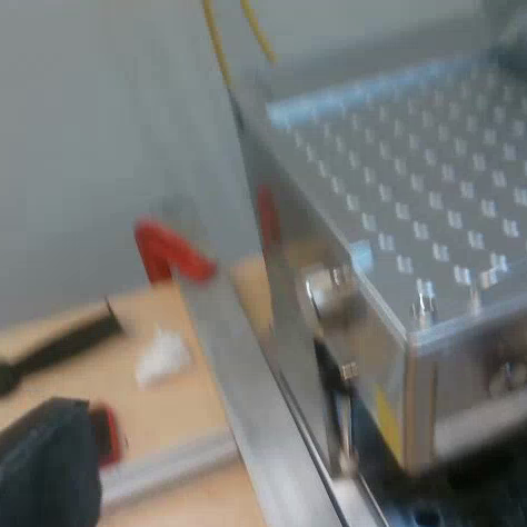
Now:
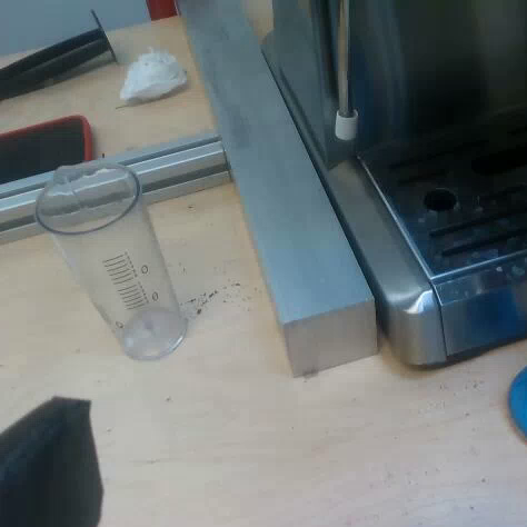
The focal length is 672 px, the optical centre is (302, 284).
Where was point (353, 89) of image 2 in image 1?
[352, 438]
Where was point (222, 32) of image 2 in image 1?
[224, 326]
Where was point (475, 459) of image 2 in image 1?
out of view
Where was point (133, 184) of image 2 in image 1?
out of view
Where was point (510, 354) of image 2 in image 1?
out of view
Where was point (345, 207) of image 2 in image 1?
[352, 525]
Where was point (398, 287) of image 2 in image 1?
out of view
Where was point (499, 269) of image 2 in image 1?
out of view
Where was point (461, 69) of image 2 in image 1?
hidden
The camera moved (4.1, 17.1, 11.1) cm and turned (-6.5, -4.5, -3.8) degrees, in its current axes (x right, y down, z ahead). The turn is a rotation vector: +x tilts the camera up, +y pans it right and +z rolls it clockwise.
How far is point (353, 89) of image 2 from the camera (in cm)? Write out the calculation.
Same point in image 1: (352, 438)
Lens distortion: small
Corrected for the turn = (352, 438) rotated by (6.5, 4.5, 3.8) degrees = (396, 365)
Disparity in y = 365 - 89 = 276 px
Pixels from centre = 365 - 284 = 81 px
Depth = (focal length · move down - pixels from centre · move ahead) / disparity = (672 · 17.1 - 81 · 11.1) / 276 = (11491.2 - 899.1) / 276 = 10592.1 / 276 = 38.4 cm
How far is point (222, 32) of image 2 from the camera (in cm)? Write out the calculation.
Same point in image 1: (224, 326)
Lens distortion: small
Corrected for the turn = (224, 326) rotated by (6.5, 4.5, 3.8) degrees = (277, 246)
Disparity in y = 246 - 32 = 214 px
Pixels from centre = 246 - 284 = -38 px
Depth = (focal length · move down - pixels from centre · move ahead) / disparity = (672 · 17.1 - (-38) · 11.1) / 214 = (11491.2 - (-421.8)) / 214 = 11913 / 214 = 55.7 cm
